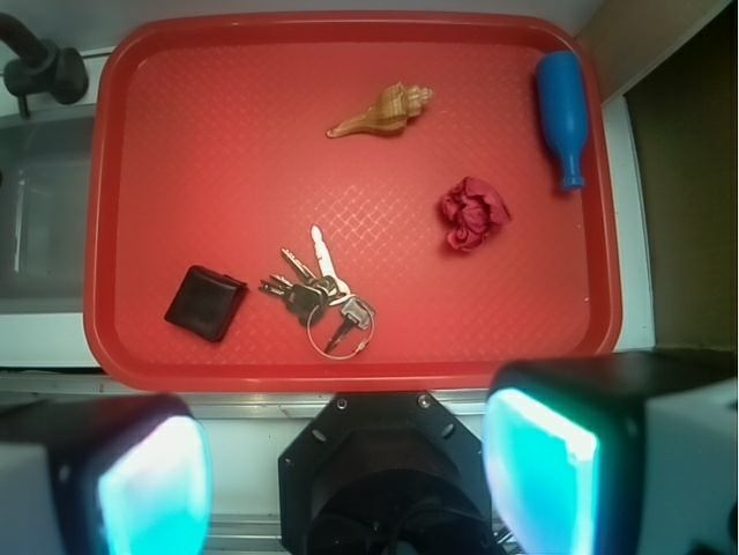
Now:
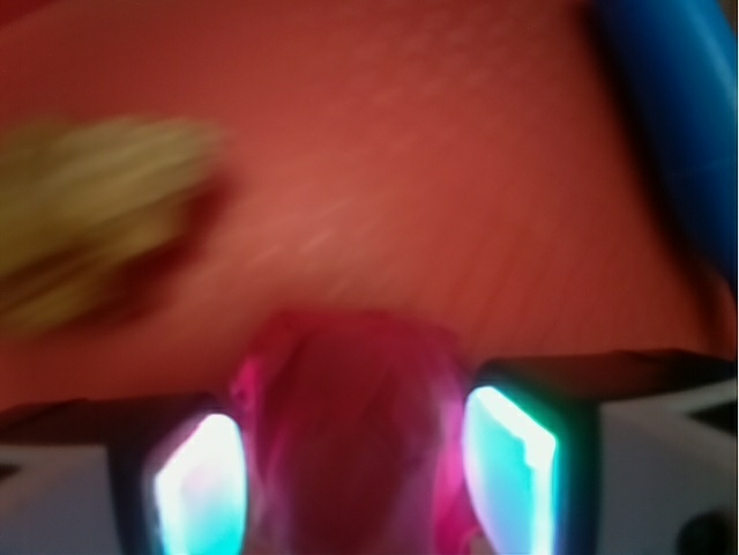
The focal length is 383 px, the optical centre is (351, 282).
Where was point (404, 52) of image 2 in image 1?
[457, 64]
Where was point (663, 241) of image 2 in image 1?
[538, 138]
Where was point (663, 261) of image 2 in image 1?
[537, 145]
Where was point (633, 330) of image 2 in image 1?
[519, 163]
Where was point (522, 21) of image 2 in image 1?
[499, 60]
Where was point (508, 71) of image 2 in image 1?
[490, 75]
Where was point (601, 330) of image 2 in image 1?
[506, 159]
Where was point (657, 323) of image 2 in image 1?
[530, 164]
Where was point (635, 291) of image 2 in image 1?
[522, 151]
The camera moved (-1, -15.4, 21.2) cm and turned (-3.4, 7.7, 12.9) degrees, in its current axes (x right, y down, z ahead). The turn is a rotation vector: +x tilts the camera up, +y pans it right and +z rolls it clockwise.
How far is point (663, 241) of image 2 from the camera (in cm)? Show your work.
Match in image 1: (538, 138)
Lens distortion: too large to triangulate
Estimated depth ≈ 10.6 cm
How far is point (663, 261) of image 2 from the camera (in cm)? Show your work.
Match in image 1: (537, 145)
Lens distortion: too large to triangulate
Estimated depth ≈ 10.6 cm
